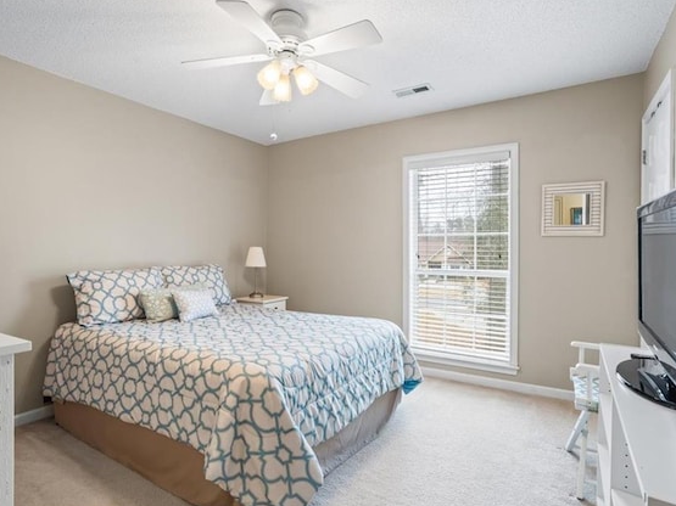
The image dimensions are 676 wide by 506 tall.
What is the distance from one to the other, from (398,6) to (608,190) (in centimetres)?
220

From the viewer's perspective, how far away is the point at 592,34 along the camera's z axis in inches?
95.5

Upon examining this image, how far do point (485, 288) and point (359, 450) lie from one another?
6.41 ft

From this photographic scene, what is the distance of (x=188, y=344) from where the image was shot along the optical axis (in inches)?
86.8

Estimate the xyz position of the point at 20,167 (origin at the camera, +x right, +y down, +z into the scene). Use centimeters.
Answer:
(-227, -61, 273)

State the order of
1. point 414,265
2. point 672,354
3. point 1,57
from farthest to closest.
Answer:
point 414,265
point 1,57
point 672,354

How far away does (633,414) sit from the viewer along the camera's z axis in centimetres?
114

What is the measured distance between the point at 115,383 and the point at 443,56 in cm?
295

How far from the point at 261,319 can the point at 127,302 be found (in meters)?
1.02

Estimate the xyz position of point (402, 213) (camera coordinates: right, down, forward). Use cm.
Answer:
(66, -40, 403)

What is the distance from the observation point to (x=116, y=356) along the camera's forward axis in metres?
2.29

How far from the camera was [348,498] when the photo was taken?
2010mm

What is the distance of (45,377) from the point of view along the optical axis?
2755 millimetres

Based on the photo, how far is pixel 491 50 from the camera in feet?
8.55

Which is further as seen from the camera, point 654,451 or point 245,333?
point 245,333

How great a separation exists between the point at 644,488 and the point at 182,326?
2604 millimetres

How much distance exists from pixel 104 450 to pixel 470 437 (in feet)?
7.72

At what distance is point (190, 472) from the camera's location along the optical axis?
75.4 inches

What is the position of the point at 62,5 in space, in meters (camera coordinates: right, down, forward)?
(-1.49, -1.34, 2.08)

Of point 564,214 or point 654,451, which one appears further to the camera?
point 564,214

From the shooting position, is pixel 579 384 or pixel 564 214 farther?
pixel 564 214

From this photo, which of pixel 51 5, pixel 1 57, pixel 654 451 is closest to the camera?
pixel 654 451

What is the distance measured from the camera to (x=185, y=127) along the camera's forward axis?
3899 millimetres
